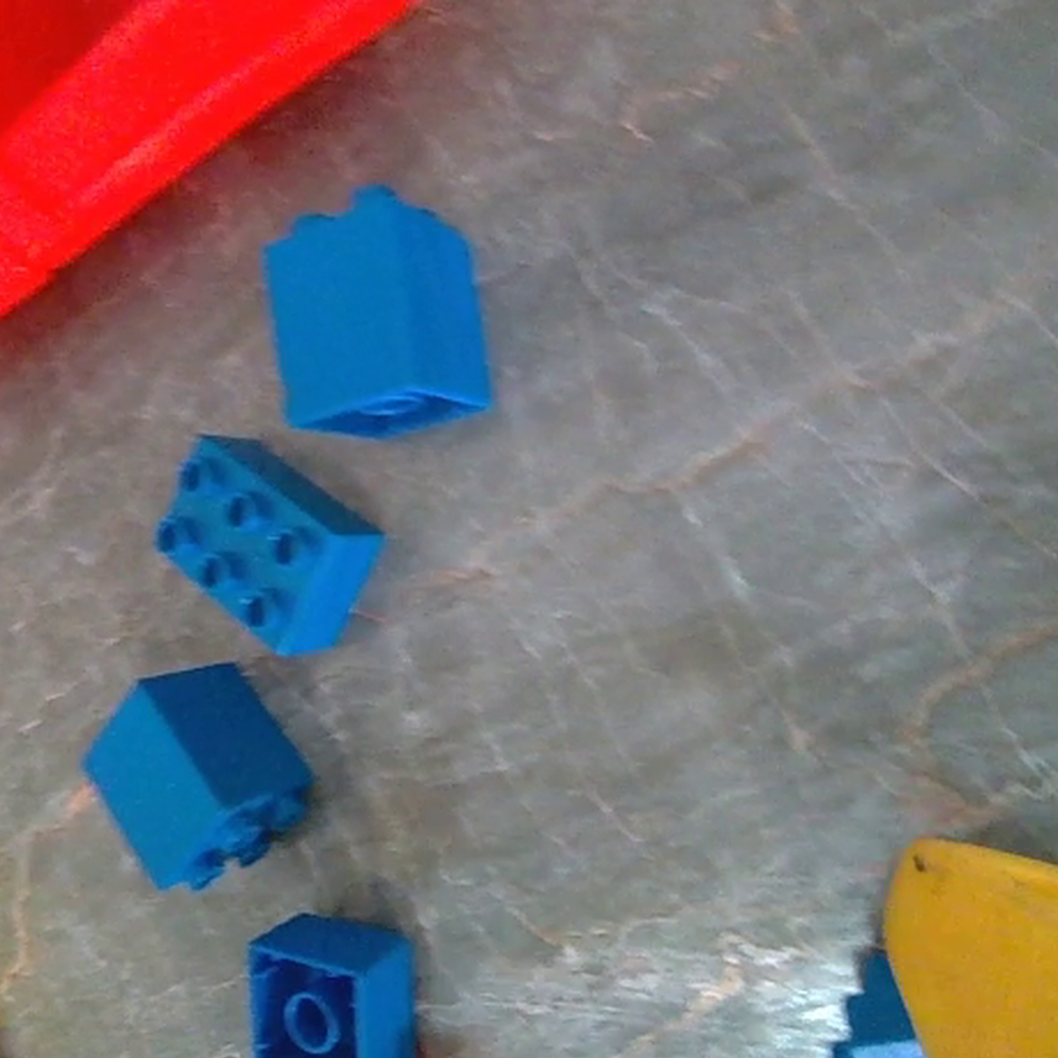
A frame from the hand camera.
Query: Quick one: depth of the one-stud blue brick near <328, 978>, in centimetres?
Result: 19.9 centimetres
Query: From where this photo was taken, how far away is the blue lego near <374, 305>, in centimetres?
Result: 17.0 centimetres
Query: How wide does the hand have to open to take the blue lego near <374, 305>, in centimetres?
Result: 4.3 centimetres
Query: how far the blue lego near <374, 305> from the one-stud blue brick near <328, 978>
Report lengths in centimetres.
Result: 14.5 centimetres
